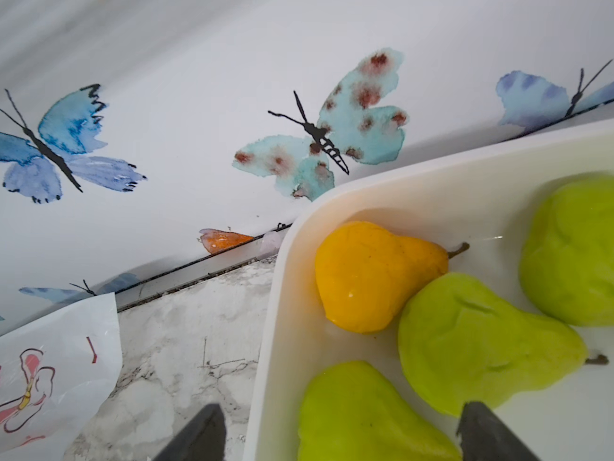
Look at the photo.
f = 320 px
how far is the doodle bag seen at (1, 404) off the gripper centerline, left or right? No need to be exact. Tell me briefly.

Best guess: 0.30 metres left.

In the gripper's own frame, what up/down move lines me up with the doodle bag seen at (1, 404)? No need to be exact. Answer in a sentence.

Go 0.16 metres down.

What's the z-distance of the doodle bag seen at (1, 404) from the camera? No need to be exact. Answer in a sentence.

I'd say 0.28 metres.

